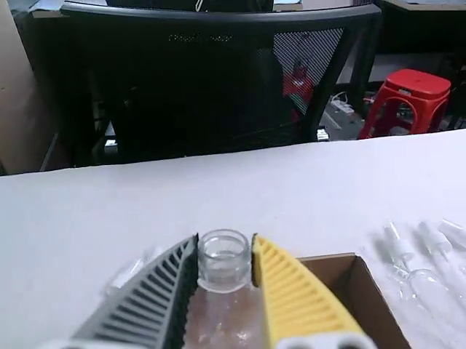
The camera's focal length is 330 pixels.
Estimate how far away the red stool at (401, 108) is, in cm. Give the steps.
Physical size: about 33.1 cm
Edge pixels: (375, 97), (438, 123)
Apparent size = sqrt((438 - 375)^2 + (123 - 97)^2) = 68 px
Depth = focal length * physical size / apparent size = 330 * 33.1 / 68 = 160.6 cm
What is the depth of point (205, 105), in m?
0.605
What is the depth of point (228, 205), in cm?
43.7
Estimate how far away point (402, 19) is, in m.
1.848
